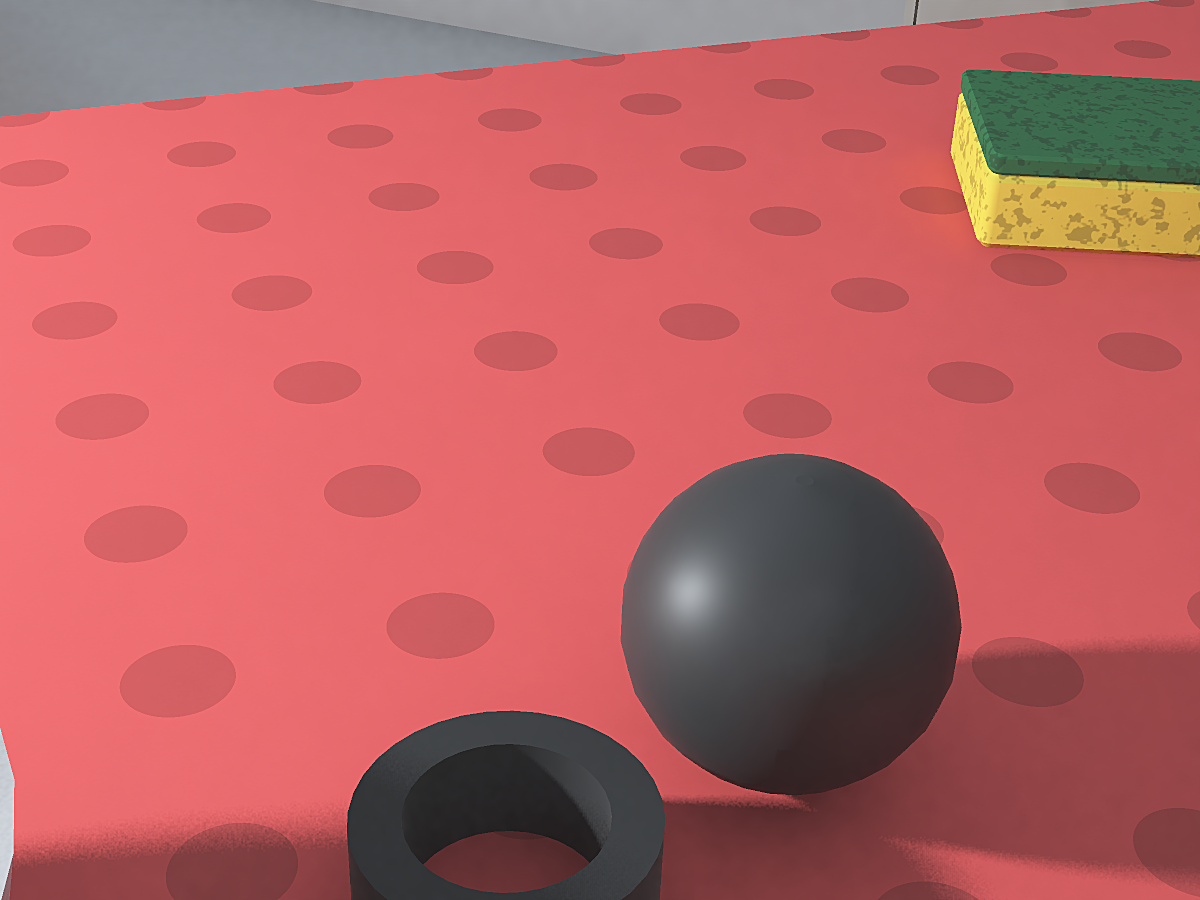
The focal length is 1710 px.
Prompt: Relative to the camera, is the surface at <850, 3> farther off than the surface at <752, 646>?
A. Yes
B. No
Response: A

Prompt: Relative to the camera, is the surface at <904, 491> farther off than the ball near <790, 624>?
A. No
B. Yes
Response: B

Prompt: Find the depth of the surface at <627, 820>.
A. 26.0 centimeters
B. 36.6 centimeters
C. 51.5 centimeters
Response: A

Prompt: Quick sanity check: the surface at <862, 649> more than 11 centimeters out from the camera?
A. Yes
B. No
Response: A

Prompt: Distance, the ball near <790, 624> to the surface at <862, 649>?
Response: 1.2 centimeters

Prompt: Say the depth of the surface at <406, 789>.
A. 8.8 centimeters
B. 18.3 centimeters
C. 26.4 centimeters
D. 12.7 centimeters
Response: C

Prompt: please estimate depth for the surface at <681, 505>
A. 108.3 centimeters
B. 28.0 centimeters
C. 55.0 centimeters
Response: B

